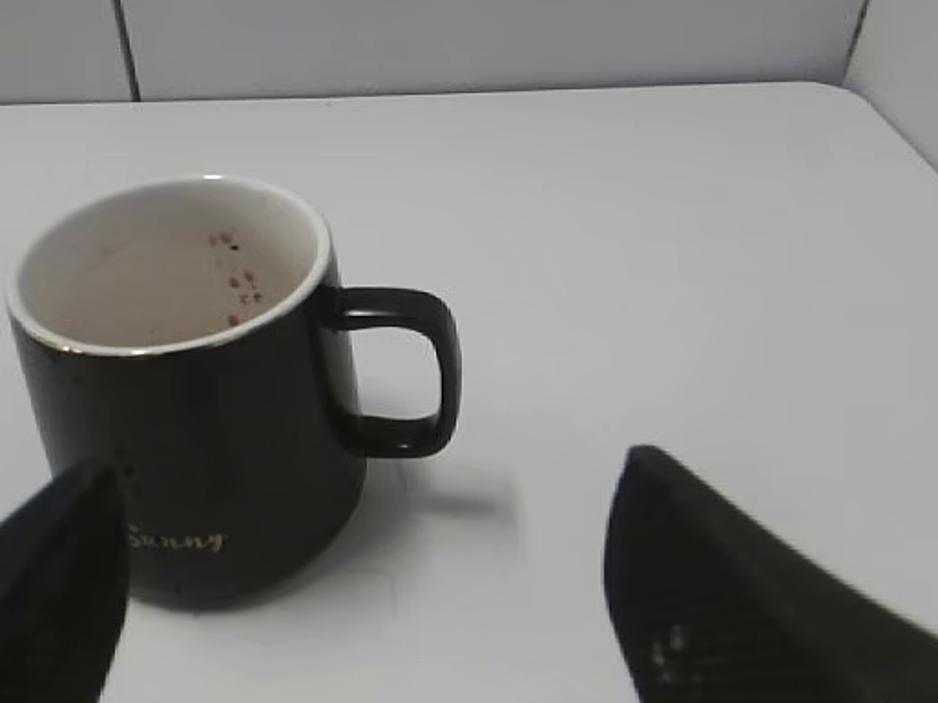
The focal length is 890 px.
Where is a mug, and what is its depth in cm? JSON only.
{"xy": [185, 318], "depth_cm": 27.8}
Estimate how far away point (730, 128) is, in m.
0.45
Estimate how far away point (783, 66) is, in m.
0.48
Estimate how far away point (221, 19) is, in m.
0.47
